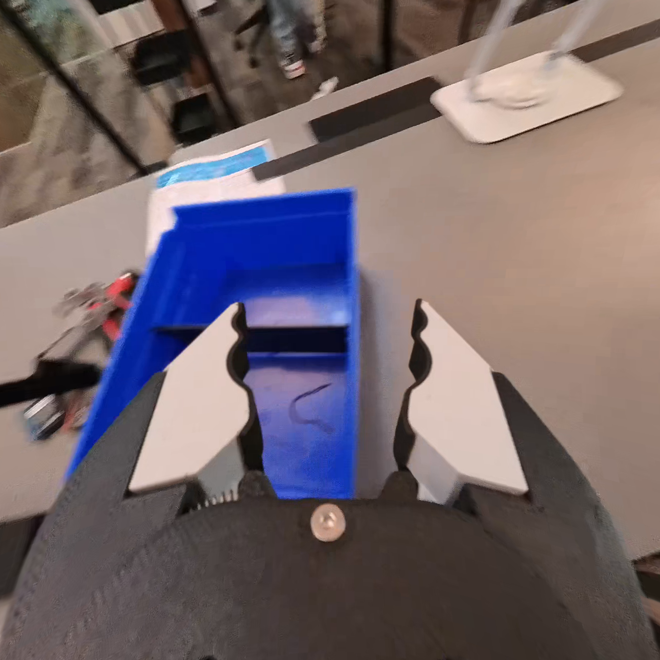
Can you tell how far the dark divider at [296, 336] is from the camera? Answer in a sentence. Seen from the camera, the dark divider at [296, 336] lies at a depth of 28.1 cm.
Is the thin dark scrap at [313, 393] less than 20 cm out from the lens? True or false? False.
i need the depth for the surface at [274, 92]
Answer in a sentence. From where the picture was taken, the surface at [274, 92] is about 192.3 cm away.
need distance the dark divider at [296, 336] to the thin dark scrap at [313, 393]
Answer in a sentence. From the dark divider at [296, 336] to the thin dark scrap at [313, 393] it is 6.9 cm.
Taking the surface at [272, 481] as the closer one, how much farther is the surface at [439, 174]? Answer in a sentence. The surface at [439, 174] is more remote from the camera than the surface at [272, 481] by 13.5 cm.
